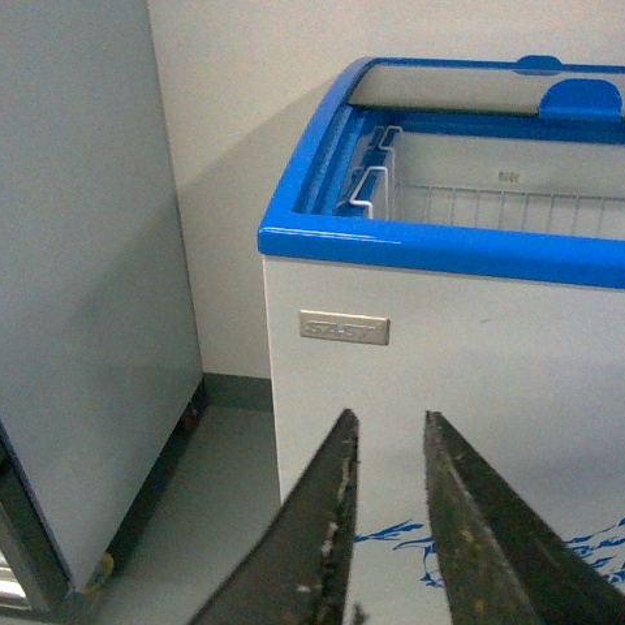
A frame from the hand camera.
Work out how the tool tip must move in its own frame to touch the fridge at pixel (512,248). right 10.8 cm / down 6.5 cm / forward 25.4 cm
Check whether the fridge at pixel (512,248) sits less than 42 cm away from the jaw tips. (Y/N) Y
